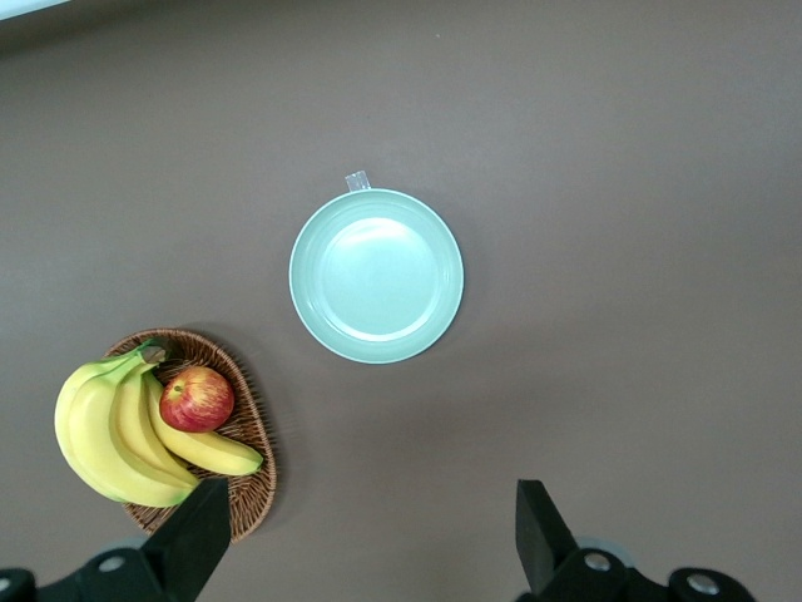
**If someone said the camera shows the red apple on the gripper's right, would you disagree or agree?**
disagree

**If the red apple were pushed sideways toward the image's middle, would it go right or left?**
right

